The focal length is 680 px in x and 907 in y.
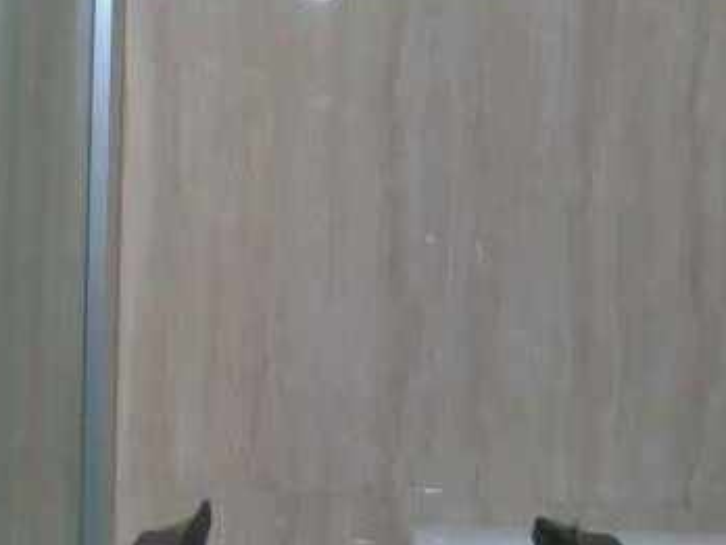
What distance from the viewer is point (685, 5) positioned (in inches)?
35.89

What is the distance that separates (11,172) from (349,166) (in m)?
0.39

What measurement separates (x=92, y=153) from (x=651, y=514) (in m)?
0.77

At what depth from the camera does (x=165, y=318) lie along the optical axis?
0.83 meters

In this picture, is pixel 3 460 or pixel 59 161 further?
pixel 59 161

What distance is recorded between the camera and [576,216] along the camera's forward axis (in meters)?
0.89

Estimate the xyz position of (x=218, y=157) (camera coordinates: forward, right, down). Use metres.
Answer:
(0.860, -0.187, -0.108)

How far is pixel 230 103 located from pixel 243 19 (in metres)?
0.08

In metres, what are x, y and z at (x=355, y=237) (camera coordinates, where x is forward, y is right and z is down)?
(0.858, -0.013, -0.032)

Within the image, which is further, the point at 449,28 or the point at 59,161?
the point at 449,28

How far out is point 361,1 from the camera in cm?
89.1

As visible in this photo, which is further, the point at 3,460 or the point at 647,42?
the point at 647,42

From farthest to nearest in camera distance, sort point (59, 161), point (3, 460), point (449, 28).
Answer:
1. point (449, 28)
2. point (59, 161)
3. point (3, 460)

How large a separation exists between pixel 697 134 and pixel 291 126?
52.9 centimetres

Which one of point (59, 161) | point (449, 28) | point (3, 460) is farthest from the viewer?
point (449, 28)

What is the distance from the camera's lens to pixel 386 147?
87.4 centimetres

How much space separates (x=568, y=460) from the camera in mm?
856

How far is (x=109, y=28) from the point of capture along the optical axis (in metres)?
0.83

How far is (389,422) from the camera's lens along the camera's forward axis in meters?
0.84

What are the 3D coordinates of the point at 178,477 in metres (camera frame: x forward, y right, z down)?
(0.808, -0.227, 0.186)

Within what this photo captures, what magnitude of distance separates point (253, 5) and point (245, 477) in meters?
0.45

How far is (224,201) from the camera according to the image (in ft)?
2.80

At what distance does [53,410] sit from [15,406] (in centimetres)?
7.6
